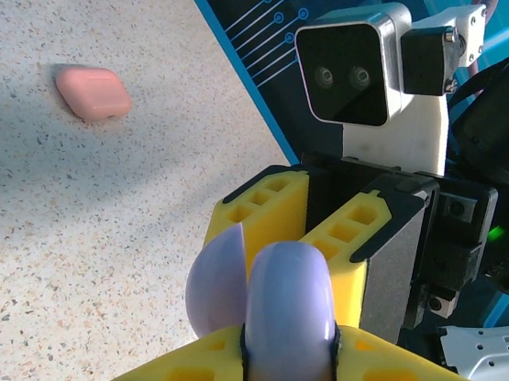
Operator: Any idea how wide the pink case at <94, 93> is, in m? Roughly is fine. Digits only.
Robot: 0.05
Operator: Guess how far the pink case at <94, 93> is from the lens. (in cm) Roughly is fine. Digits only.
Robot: 29
